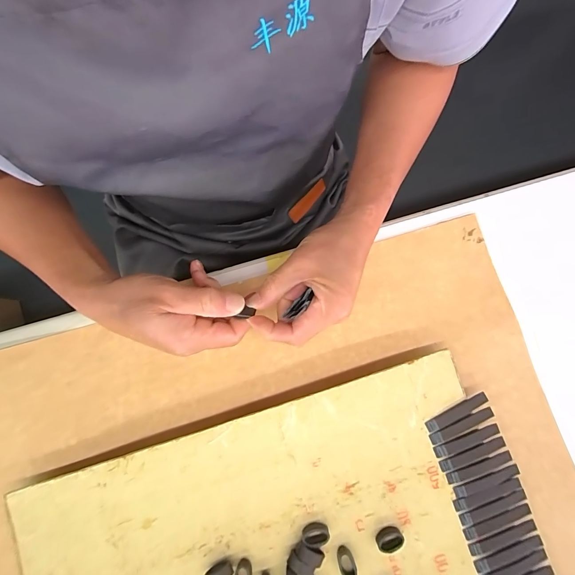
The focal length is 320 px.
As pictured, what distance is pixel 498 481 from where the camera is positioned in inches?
10.69

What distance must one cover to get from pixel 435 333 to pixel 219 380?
212 mm

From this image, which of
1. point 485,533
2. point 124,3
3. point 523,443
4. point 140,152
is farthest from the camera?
point 523,443

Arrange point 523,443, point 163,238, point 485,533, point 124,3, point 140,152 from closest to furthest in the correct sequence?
point 124,3 → point 140,152 → point 485,533 → point 523,443 → point 163,238

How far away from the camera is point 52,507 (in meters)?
0.27

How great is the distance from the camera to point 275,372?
0.30m

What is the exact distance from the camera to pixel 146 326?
9.28 inches

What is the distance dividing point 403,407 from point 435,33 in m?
0.30

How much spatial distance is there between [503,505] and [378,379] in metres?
0.15

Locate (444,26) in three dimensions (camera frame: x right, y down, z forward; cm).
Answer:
(12.0, -19.9, 24.3)

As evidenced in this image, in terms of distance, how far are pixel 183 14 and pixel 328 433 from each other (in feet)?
0.98

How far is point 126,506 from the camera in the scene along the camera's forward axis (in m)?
0.27

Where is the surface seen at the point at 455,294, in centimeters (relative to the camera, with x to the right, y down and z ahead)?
(16.7, 0.7, 31.5)

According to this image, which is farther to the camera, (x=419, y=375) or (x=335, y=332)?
(x=335, y=332)

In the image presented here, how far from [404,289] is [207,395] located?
21.6 centimetres

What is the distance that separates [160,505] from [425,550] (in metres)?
0.22

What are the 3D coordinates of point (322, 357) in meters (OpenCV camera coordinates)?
(0.034, 0.067, 0.304)

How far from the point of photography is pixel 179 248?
1.475 feet

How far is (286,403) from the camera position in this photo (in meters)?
0.27

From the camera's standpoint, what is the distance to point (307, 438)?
0.27 meters

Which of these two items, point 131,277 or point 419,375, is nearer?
point 131,277

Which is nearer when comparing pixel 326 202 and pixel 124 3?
pixel 124 3

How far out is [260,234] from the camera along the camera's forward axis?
44.7cm
